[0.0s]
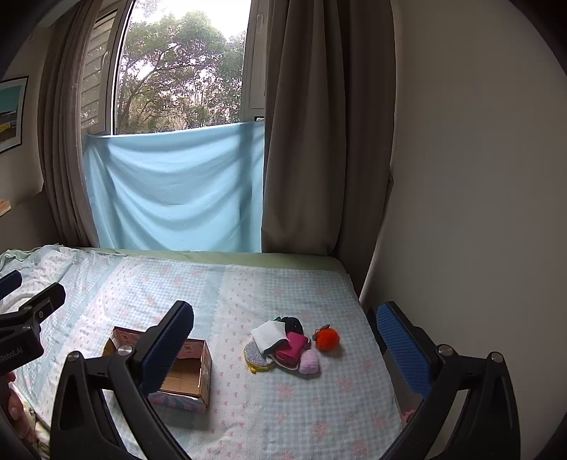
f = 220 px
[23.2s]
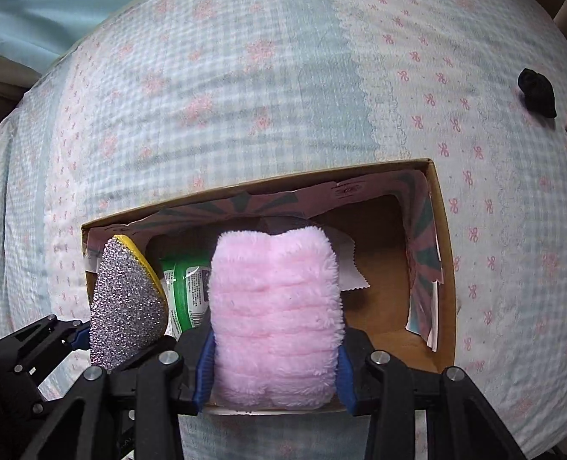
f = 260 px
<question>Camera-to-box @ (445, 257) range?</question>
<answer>14.8 cm</answer>
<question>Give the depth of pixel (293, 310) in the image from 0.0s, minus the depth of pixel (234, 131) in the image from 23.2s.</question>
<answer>46.2 cm</answer>
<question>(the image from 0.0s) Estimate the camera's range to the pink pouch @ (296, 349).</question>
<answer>55.2 cm</answer>
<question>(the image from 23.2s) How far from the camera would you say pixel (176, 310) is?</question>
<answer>24.8 cm</answer>
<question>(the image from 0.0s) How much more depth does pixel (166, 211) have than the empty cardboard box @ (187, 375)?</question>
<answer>66.5 cm</answer>
